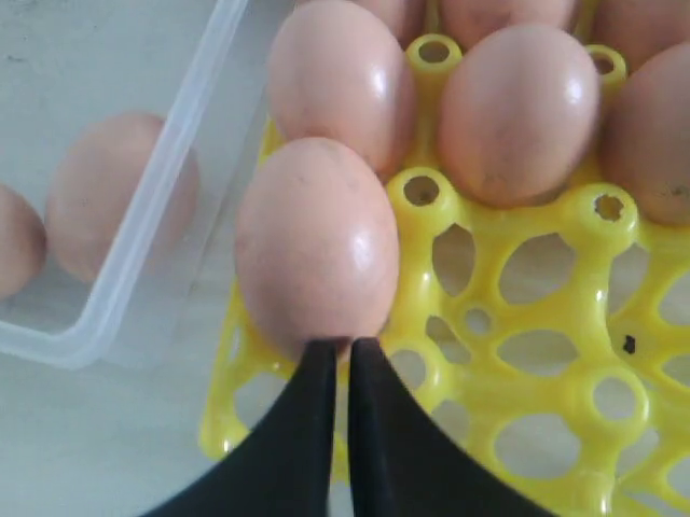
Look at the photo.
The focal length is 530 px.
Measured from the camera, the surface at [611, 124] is 5.8 inches away.
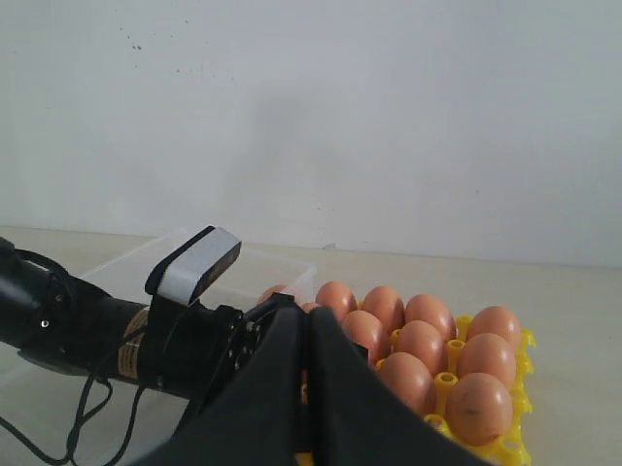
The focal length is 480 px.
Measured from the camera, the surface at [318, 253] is 28.9 inches away.
